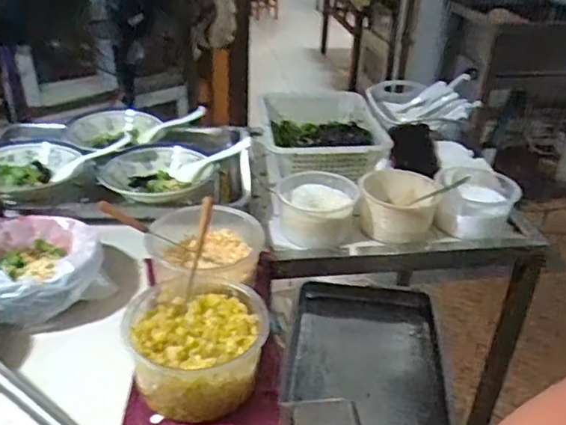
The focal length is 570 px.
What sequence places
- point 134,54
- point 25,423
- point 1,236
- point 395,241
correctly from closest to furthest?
point 25,423, point 1,236, point 395,241, point 134,54

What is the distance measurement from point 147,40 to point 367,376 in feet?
6.146

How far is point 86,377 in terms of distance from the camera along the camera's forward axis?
714 mm

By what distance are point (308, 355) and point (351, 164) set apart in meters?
0.478

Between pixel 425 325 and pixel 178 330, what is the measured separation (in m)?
0.943

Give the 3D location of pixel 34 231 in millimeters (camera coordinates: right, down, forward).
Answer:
(-367, 28, 836)

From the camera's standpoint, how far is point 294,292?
60.69 inches

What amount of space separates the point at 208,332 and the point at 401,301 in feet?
3.198

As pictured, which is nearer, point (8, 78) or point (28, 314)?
point (28, 314)

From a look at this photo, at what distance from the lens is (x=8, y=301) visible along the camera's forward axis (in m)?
0.674

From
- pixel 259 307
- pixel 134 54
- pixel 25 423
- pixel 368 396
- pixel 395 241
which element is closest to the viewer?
pixel 25 423

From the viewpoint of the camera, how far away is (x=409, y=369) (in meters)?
1.292

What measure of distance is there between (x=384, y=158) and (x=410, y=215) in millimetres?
213

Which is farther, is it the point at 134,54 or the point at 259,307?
the point at 134,54

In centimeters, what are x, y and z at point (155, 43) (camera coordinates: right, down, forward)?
(-57.6, -75.9, 255.3)

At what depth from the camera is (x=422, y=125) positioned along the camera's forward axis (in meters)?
1.176

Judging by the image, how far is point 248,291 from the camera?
666 mm

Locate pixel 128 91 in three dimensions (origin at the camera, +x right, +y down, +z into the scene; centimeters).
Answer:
(-66.4, -51.8, 243.2)

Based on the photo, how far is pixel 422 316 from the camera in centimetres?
151.3

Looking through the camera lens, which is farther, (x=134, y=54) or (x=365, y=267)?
(x=134, y=54)

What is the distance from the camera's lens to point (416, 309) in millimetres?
1529

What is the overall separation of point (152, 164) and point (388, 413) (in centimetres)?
72.3

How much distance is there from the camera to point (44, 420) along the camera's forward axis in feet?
1.900
